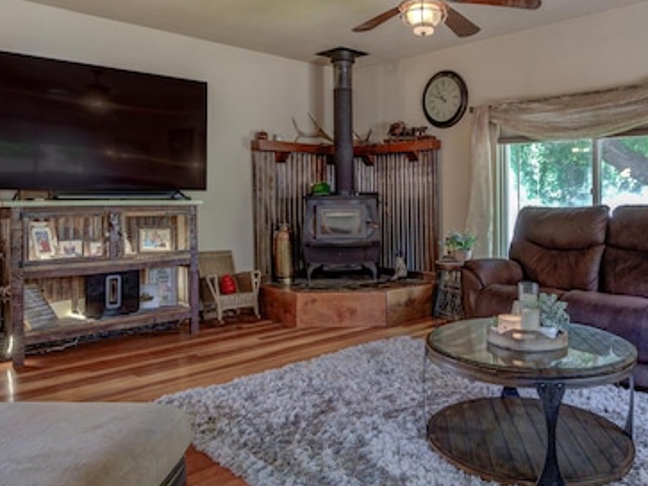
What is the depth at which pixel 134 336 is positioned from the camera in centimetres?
475

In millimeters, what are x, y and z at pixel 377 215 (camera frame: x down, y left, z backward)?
(-282, -539, -5373)

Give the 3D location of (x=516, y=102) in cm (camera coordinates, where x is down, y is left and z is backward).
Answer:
(-125, -172, -465)

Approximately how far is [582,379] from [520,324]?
1.59 feet

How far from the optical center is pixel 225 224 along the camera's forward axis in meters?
5.51

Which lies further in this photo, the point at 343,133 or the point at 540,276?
the point at 343,133

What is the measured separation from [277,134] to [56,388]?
3.22 m

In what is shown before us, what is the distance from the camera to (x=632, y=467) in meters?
2.09

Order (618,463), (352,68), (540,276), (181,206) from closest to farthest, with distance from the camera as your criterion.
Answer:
(618,463), (540,276), (181,206), (352,68)

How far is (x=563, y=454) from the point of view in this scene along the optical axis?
2185 millimetres

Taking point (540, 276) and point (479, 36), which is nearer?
point (540, 276)

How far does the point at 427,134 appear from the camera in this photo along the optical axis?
5512 millimetres

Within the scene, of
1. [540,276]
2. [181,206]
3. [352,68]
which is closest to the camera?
[540,276]

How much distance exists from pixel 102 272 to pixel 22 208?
72cm

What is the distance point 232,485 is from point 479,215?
11.3ft

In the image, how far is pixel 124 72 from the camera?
14.9 feet

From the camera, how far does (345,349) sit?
4.01m

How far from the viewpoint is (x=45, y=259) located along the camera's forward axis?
4167mm

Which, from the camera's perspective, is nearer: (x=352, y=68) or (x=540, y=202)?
(x=540, y=202)

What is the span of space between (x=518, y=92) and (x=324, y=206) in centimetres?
210

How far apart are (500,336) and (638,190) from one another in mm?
2601

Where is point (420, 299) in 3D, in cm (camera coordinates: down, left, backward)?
(50, -89, -503)

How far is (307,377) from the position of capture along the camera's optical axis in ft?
11.0
